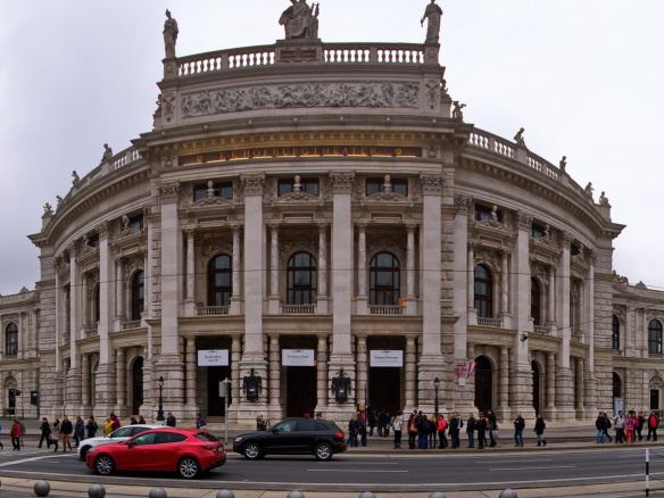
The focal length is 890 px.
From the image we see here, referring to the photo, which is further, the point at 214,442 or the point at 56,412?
the point at 56,412

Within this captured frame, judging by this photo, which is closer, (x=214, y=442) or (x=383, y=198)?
(x=214, y=442)

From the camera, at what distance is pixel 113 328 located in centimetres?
5550

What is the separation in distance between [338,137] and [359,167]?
2016 millimetres

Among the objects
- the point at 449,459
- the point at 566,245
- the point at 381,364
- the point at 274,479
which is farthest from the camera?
the point at 566,245

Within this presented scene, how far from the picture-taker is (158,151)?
50067 millimetres

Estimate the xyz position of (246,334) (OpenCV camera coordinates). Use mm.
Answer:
(-4535, 4536, 47119)

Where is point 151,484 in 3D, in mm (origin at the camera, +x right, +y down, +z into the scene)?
(-4643, 6081, 23051)

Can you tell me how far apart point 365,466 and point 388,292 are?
21.0 metres

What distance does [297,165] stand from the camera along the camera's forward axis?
47.7 metres

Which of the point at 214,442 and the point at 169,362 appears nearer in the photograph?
the point at 214,442

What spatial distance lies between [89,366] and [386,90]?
28879mm

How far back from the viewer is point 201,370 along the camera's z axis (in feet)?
164

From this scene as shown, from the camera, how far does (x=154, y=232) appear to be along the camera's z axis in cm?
5043

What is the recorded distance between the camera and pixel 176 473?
83.0 feet

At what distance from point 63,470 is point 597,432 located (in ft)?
96.9

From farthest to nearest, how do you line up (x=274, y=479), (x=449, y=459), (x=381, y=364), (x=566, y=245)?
1. (x=566, y=245)
2. (x=381, y=364)
3. (x=449, y=459)
4. (x=274, y=479)

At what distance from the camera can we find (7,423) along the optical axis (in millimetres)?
70869

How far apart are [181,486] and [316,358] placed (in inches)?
973

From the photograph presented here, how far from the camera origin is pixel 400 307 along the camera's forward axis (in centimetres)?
4756

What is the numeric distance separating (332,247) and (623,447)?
17604 mm

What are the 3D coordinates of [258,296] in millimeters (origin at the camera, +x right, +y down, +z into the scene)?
(-3884, 2498, 47210)

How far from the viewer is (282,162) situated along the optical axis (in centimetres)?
4771
